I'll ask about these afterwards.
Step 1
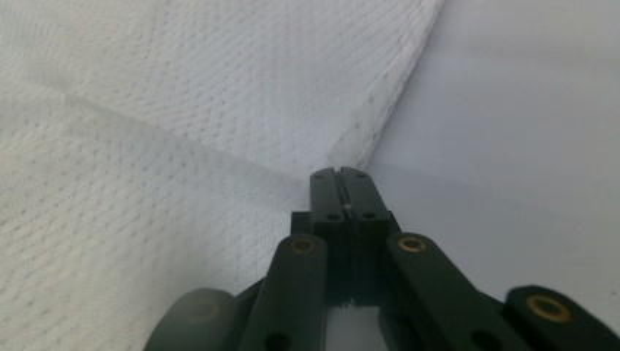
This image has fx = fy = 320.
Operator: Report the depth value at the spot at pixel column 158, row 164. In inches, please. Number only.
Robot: 5.0
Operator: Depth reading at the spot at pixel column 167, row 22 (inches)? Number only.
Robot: 6.8
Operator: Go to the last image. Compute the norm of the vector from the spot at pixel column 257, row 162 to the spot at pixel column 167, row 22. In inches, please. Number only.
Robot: 4.4
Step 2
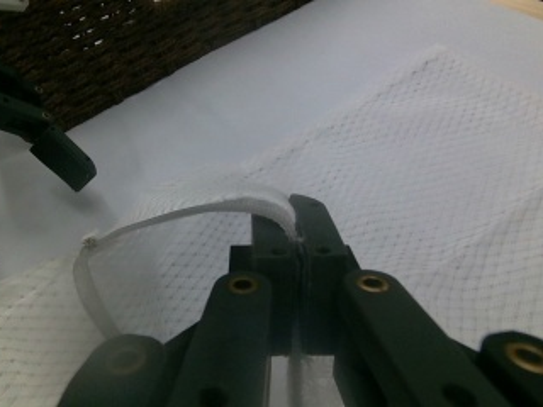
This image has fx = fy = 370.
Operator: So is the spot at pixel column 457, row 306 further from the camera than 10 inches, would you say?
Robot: Nope
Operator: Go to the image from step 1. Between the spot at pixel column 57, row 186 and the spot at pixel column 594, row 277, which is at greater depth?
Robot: spot at pixel column 57, row 186
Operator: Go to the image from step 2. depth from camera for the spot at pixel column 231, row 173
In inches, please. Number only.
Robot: 10.3
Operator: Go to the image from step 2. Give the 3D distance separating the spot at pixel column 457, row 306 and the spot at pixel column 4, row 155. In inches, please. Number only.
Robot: 14.3
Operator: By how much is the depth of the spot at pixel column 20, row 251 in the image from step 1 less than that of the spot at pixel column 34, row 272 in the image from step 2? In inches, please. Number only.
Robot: 4.9
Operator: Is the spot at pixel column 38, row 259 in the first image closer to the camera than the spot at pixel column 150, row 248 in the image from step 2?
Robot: Yep
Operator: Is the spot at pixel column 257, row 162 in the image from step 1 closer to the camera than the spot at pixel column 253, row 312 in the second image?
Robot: Nope
